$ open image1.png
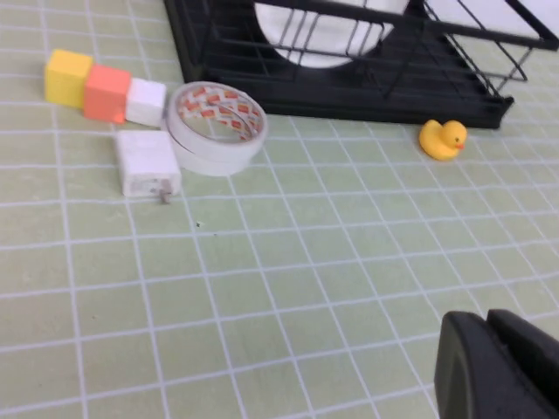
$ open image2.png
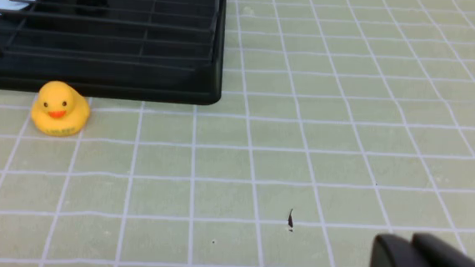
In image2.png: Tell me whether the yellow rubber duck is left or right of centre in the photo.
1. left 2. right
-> 1
